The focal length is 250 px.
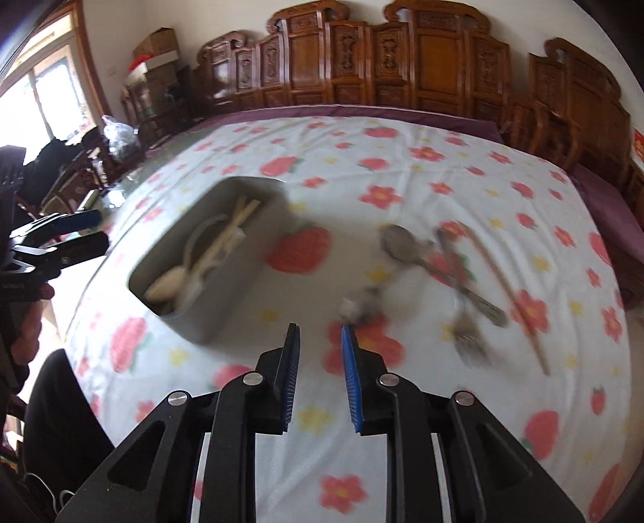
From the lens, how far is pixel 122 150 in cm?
123.7

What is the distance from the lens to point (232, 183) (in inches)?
12.65

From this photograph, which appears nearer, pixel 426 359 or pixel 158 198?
pixel 426 359

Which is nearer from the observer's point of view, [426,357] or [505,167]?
[426,357]

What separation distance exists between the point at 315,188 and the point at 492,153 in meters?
0.401

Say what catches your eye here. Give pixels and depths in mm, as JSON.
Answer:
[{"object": "metal spoon", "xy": [402, 246], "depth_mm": 252}, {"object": "dark chopstick", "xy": [511, 298], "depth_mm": 200}, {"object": "metal fork", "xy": [466, 333], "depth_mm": 189}]

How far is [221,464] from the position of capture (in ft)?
0.139

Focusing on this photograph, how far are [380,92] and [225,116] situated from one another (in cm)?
103.8

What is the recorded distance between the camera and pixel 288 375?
87mm

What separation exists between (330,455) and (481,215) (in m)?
0.328

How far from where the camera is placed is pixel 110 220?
45.9 centimetres

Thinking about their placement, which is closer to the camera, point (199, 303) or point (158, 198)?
point (199, 303)

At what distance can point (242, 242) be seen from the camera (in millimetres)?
229

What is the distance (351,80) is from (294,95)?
36.3cm

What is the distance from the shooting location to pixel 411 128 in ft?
1.596

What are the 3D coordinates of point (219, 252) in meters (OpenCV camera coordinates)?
(-0.124, -0.024, 0.285)

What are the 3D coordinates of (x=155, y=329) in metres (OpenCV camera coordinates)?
(-0.193, 0.068, 0.238)

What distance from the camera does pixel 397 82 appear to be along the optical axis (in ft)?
2.920
